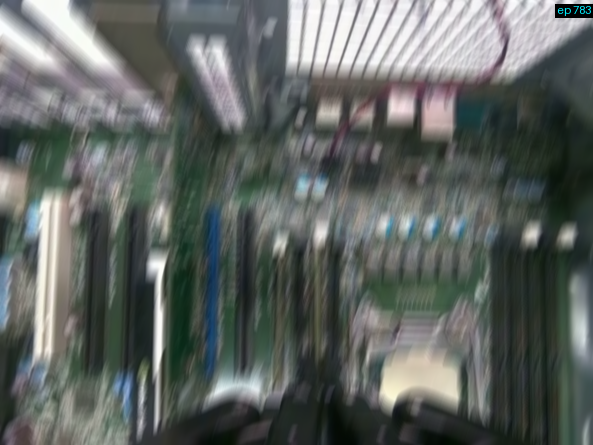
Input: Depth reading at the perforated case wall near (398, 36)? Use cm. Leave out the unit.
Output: 14.5
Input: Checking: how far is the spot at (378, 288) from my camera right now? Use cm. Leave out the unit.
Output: 20.8
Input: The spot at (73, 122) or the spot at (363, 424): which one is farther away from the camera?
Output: spot at (73, 122)
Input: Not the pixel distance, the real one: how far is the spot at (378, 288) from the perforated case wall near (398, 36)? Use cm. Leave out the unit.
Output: 12.7
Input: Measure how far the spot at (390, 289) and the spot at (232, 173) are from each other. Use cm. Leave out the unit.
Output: 11.1
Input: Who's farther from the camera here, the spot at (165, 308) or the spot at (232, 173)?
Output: spot at (232, 173)
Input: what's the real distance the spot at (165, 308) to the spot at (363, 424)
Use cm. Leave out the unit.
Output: 8.1
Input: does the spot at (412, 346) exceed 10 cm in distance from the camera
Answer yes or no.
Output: yes
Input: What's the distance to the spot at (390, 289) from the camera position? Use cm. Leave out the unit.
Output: 20.8
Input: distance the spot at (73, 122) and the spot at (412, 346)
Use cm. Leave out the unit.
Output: 22.1
